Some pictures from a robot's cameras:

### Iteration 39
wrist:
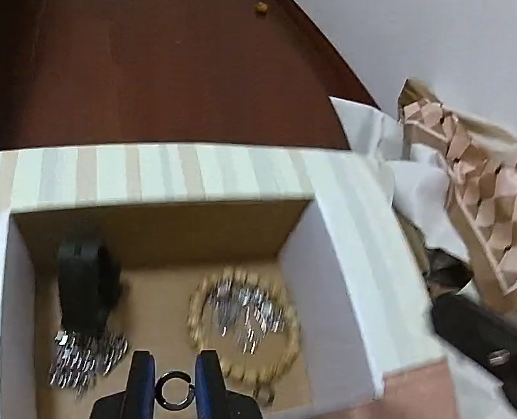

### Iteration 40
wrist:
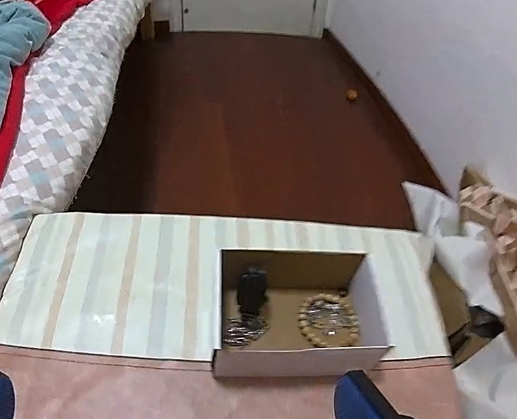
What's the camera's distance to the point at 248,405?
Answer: Roughly 14.6 inches
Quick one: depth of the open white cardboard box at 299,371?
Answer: Roughly 15.3 inches
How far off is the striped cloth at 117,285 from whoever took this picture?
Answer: Roughly 17.7 inches
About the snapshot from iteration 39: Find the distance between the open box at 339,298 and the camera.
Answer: Roughly 8.4 inches
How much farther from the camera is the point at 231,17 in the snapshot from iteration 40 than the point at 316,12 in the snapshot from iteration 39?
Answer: 32.7 inches
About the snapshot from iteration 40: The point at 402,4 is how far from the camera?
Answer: Roughly 56.6 inches
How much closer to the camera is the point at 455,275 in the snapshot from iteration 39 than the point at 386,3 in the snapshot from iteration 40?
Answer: 34.5 inches
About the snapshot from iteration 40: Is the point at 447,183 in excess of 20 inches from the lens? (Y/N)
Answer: Y
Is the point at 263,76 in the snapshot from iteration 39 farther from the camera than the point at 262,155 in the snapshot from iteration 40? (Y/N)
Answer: N
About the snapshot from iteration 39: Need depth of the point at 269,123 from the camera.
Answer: Roughly 42.7 inches
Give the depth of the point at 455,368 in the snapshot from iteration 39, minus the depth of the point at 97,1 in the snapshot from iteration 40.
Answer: -22.8 inches
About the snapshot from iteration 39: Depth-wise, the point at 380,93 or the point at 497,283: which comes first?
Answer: The point at 497,283
